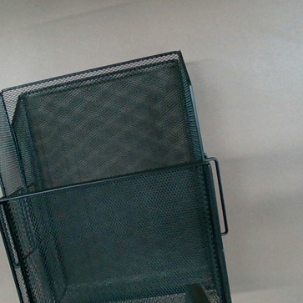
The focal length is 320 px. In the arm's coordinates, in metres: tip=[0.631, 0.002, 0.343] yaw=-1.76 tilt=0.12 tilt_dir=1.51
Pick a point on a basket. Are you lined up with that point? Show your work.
Basket: at (112, 206)
Spot straight below the gripper: (131, 183)
Offset right in the image ≈ -0.029 m
Offset up in the image ≈ -0.037 m
Image right, in the arm's axes = (cos(yaw), sin(yaw)) = (cos(-1.76), sin(-1.76)) = (-0.188, -0.982)
Image up, in the arm's axes = (-sin(yaw), cos(yaw)) = (0.982, -0.188)
Move = offset right · image right + offset up · image up = -0.029 · (-0.188, -0.982) + (-0.037) · (0.982, -0.188) = (-0.031, 0.035) m
Target = tip + move = (0.631, 0.002) + (-0.031, 0.035) = (0.600, 0.037) m
Length of the move = √((-0.031)² + 0.035²) = 0.047 m
Lined up (within 0.02 m)? 0.047 ≥ 0.02, so no
